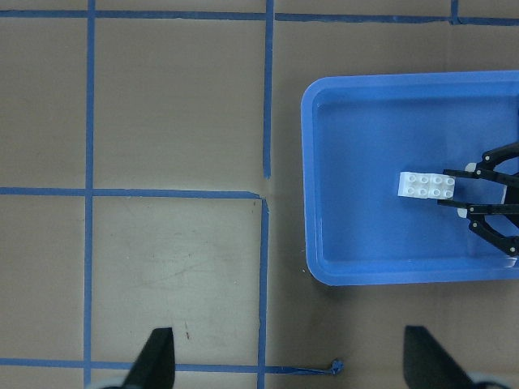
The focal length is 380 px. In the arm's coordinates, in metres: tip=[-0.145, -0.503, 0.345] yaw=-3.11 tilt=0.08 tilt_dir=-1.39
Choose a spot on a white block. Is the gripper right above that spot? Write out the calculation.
White block: pixel (420, 185)
Going straight down, the gripper lands at: (274, 231)
Gap right in the picture: about 0.189 m
Gap up in the picture: about 0.060 m
Picture right, in the arm's axes = (cos(yaw), sin(yaw)) = (cos(-3.11), sin(-3.11)) = (-1.000, -0.032)
Picture up, in the arm's axes = (-sin(yaw), cos(yaw)) = (0.032, -1.000)
Move = gap right * picture right + gap up * picture up = 0.189 * (-1.000, -0.032) + 0.060 * (0.032, -1.000) = (-0.187, -0.066) m
Goal = tip + move = (-0.145, -0.503) + (-0.187, -0.066) = (-0.332, -0.569) m
Length of the move = sqrt((-0.187)^2 + (-0.066)^2) = 0.198 m
Lined up (within 0.02 m)? 0.198 >= 0.02, so no
